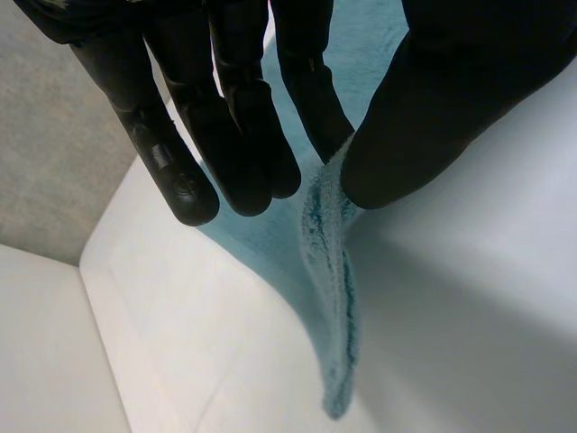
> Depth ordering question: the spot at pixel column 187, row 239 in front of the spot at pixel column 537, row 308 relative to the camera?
No.
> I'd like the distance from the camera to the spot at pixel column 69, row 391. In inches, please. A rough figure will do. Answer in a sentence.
I'd say 15 in.
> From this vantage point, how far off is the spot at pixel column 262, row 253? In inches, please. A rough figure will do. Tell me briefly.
Close to 13 in.
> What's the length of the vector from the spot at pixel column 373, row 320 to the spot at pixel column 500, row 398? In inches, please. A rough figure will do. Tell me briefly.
Best guess: 3 in.
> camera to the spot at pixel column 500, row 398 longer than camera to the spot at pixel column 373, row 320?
No.
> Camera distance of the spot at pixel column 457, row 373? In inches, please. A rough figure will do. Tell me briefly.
Looks like 7 in.
